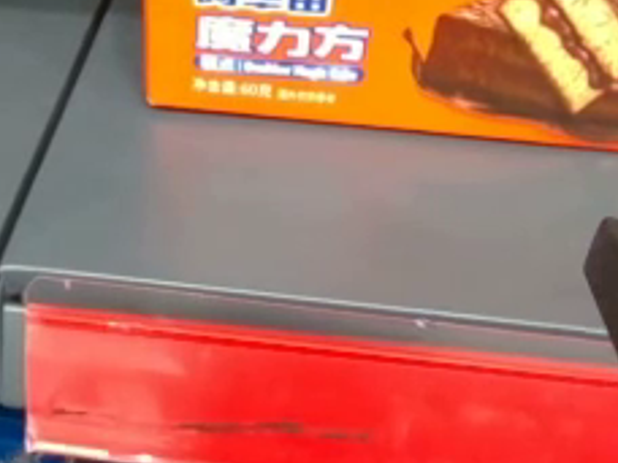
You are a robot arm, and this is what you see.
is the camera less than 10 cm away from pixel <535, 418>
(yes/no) No
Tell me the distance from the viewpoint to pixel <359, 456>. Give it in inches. About 10 in
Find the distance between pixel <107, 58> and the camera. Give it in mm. About 316 mm
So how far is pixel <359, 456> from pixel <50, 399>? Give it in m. About 0.09 m
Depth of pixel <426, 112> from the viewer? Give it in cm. About 29 cm
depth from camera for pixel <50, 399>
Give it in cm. About 24 cm
